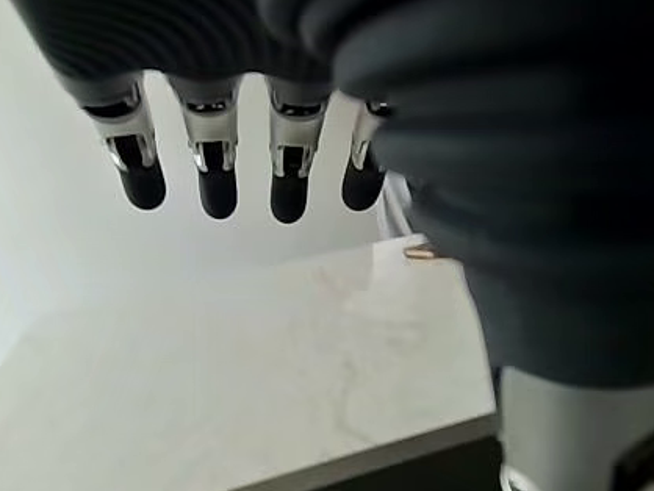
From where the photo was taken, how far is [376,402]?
16.73 inches

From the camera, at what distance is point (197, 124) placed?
16.2 cm

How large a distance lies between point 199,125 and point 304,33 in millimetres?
103

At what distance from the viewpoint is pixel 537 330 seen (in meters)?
0.066

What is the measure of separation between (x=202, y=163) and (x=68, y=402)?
1.357 feet

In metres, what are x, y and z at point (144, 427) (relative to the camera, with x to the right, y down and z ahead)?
(-0.166, 0.165, 0.416)

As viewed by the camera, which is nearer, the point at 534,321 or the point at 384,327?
the point at 534,321

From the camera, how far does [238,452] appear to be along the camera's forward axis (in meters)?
0.369

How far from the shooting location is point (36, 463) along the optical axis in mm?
374

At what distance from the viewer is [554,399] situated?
70 mm

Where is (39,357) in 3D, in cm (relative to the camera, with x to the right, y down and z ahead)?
(-37.0, 14.2, 59.2)

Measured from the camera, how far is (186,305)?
0.734 metres

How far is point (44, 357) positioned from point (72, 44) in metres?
0.621

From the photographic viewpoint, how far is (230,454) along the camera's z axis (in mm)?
367

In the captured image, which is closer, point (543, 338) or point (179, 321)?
point (543, 338)

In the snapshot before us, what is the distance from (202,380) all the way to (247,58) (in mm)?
456

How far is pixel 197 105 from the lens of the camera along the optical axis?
0.149 metres

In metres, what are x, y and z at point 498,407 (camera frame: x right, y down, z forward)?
(0.028, 0.026, 0.079)

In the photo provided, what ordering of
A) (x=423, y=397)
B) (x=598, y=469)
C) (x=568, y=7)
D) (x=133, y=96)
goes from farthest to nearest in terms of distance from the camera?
(x=423, y=397) > (x=133, y=96) > (x=598, y=469) > (x=568, y=7)

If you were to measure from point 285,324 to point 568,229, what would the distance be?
582 mm

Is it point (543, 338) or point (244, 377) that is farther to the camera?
point (244, 377)

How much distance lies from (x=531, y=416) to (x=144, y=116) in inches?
5.21

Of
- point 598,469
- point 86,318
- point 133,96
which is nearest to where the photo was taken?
point 598,469
